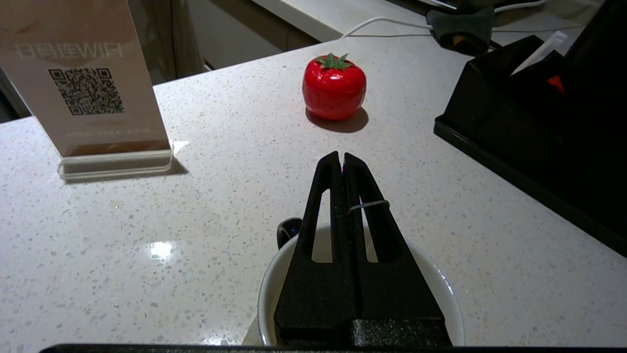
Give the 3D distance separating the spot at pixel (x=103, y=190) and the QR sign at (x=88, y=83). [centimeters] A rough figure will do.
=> 9
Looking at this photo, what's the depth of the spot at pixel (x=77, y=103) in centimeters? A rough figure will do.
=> 27
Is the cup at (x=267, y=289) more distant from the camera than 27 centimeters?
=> no
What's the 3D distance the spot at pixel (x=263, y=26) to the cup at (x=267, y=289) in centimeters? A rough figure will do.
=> 83
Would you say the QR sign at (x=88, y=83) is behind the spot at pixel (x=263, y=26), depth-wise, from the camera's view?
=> no
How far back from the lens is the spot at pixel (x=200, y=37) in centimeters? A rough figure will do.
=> 120
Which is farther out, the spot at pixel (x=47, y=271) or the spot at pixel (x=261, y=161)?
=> spot at pixel (x=261, y=161)
